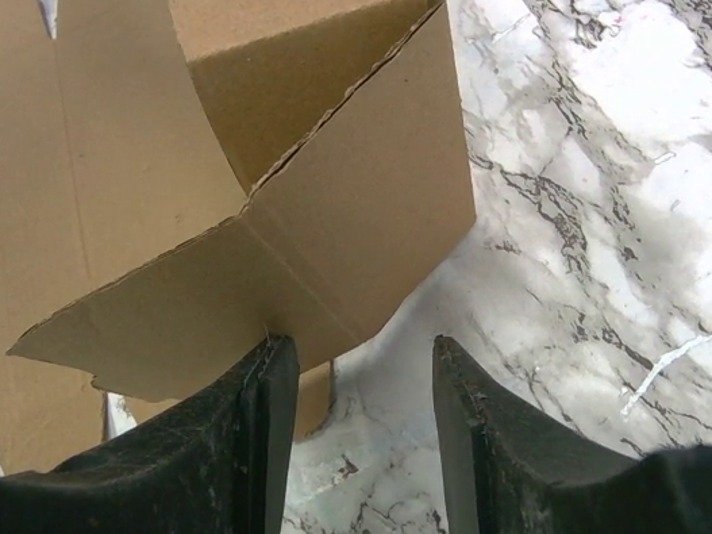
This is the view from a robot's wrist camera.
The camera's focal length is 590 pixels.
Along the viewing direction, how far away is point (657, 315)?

The camera is 16.5 cm from point (657, 315).

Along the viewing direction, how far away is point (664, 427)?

The camera is 15.5 cm from point (664, 427).

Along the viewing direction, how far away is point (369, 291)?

The camera is 15.1 cm from point (369, 291).

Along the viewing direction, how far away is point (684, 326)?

The camera is 16.2 cm from point (684, 326).

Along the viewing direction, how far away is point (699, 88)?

The camera is 18.4 cm from point (699, 88).

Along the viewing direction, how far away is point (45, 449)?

The camera is 20.7 cm from point (45, 449).

